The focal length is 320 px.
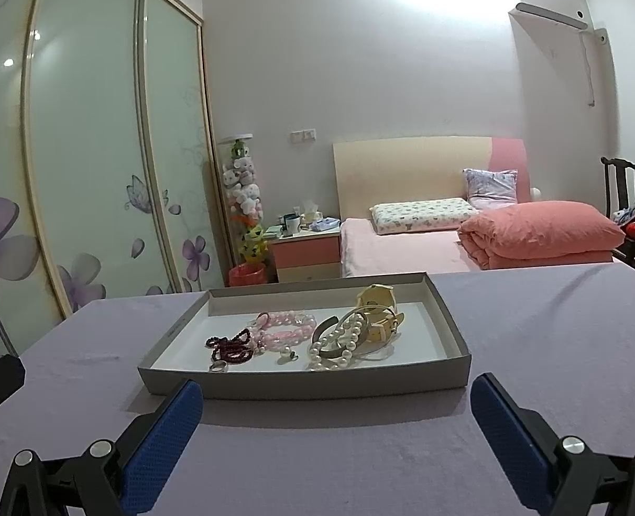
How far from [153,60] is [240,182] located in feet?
3.441

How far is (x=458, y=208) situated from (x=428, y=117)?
75.0 centimetres

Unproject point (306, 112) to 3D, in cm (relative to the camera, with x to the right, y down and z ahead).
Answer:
(-9.2, -105.1, 217.7)

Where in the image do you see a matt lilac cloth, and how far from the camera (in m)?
[587, 391], 0.199 m

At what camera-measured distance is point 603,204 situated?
2076 mm

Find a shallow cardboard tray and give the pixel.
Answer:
(306,388)

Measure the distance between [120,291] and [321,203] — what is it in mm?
1532

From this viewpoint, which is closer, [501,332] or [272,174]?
[501,332]

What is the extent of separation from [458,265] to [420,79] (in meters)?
1.532

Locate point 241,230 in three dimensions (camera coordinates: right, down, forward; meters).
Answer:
(-0.550, -0.205, 2.293)

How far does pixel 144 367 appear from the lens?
0.968ft

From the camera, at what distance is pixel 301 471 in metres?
0.195

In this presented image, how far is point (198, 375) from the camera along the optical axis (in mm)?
272

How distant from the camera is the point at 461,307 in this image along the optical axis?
0.391 m

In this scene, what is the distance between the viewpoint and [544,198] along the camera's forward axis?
215.0cm

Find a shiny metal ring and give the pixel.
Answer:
(218,366)

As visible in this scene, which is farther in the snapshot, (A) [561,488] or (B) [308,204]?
(B) [308,204]

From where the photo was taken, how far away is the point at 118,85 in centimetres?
118.3

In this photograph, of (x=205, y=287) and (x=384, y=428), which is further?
(x=205, y=287)

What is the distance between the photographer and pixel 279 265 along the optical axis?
7.099 ft
